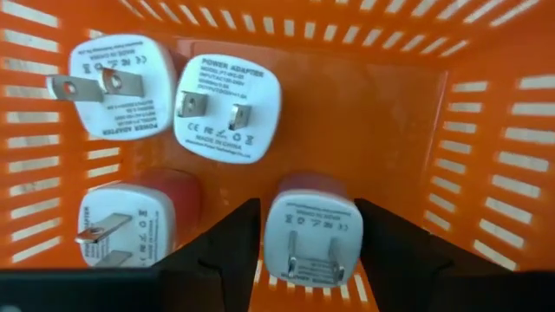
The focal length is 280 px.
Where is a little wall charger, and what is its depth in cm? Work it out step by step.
Location: (228, 96)
Edge pixels: (175, 98), (278, 119)
Size in pixels = √((278 - 175)² + (119 - 98)²) = 105 px
Physical size ≈ 2.7 cm
Depth = focal length · physical size / size in pixels = 280 · 2.7 / 105 = 7.2 cm
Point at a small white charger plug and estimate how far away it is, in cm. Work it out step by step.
Location: (118, 86)
Edge pixels: (111, 35), (111, 139)
Size in pixels = 139 - 35 = 104 px
Physical size ≈ 2.8 cm
Depth = focal length · physical size / size in pixels = 280 · 2.8 / 104 = 7.5 cm
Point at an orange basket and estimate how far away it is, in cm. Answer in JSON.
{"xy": [417, 77], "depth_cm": 10.6}
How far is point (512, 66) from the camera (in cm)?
7.8
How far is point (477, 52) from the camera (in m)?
0.09
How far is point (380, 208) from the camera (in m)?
0.10
